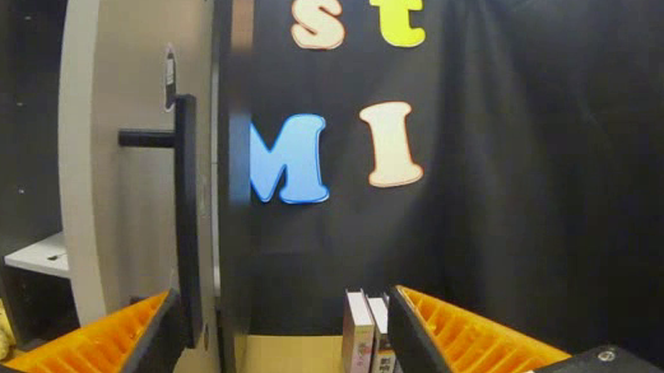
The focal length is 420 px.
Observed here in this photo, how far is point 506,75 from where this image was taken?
3.230ft

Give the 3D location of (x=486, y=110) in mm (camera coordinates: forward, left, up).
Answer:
(1057, -431, 221)

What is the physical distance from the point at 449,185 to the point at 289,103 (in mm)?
506

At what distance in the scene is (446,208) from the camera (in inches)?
43.25

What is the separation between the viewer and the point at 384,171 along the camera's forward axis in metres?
1.088

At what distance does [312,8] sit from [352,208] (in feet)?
2.225

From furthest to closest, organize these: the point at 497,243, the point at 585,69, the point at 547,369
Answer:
1. the point at 497,243
2. the point at 585,69
3. the point at 547,369

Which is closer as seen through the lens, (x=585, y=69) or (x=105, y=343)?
(x=105, y=343)

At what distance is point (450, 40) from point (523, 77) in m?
0.334

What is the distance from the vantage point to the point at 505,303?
91.3 cm

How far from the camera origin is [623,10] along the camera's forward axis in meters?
0.564

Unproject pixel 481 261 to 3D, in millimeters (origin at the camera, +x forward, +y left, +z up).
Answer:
(997, -384, -231)

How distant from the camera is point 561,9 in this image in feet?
2.448

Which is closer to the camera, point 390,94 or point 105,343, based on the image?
point 105,343

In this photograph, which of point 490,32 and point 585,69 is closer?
point 585,69

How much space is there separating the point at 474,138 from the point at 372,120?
0.289 m

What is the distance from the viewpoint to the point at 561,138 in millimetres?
801

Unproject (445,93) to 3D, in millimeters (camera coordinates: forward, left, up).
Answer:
(1131, -336, 294)

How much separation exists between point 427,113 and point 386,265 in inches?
19.07

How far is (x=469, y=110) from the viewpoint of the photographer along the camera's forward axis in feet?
3.590

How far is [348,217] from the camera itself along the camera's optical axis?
106.6 cm

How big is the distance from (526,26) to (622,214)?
58.5cm

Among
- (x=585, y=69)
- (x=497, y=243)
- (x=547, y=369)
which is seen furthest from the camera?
(x=497, y=243)
